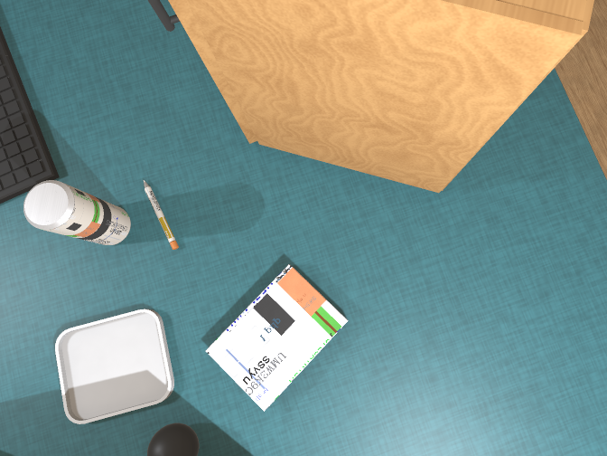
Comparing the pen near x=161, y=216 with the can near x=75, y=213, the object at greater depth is the pen.
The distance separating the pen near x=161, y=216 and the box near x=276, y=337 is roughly 221 mm.
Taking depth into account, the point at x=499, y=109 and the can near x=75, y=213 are 428 mm apart.
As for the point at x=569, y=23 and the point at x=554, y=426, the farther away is the point at x=554, y=426.
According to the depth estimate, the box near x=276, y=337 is 548 mm from the camera.
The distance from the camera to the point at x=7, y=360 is 593 mm.
